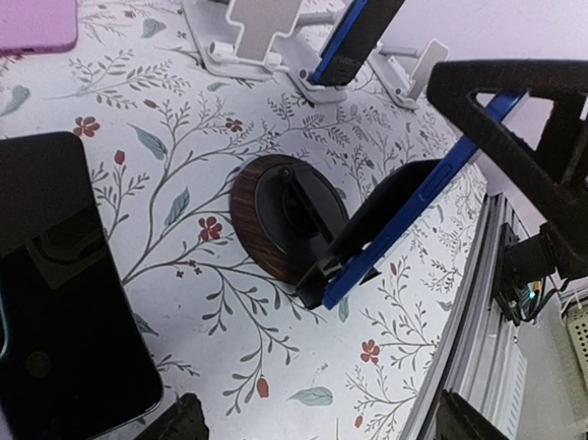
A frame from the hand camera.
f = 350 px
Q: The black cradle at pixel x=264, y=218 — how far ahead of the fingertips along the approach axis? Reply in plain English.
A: Only counting the approach direction, the black cradle at pixel x=264, y=218 is forward of the fingertip plane by 124mm.
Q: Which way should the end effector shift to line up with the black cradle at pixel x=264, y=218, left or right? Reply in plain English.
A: The side of the gripper that the black cradle at pixel x=264, y=218 is on is the left.
